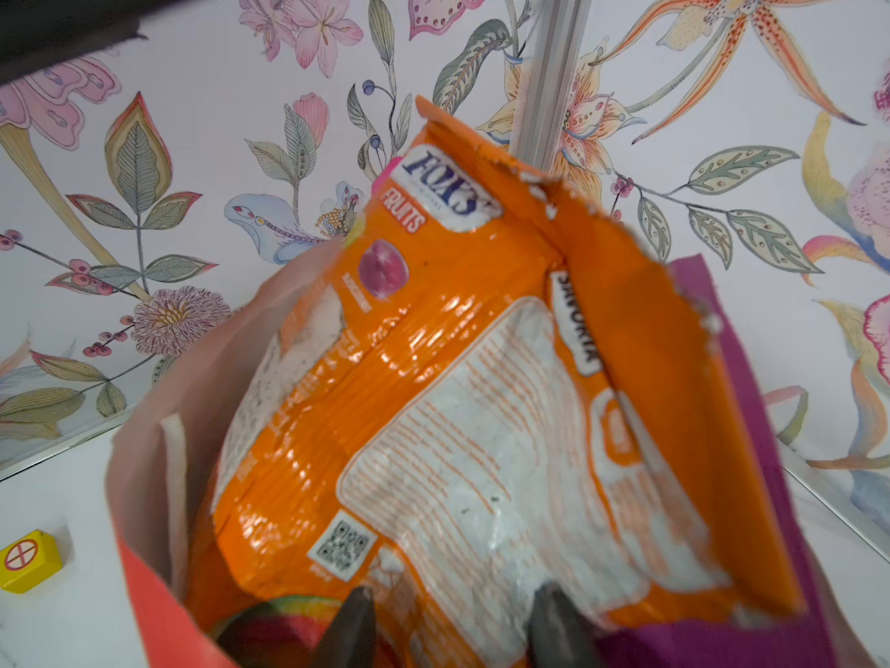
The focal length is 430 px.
- What is the depth gap between the gripper fingertips and the small yellow block @ [29, 560], along the approach direction only? Roughly is fine.
- 16 cm.
- Could you tell me the side and height adjustment to line the gripper up with the small orange packet @ [551, 352]? Roughly is fine.
- Right by 2 cm, then up by 5 cm.
- How far should the end effector advance along its axis to be level with the small orange packet @ [551, 352]? Roughly is fine.
- 2 cm.
- How should I move, left or right, to get my gripper in line with the small yellow block @ [29, 560]?
- Left.
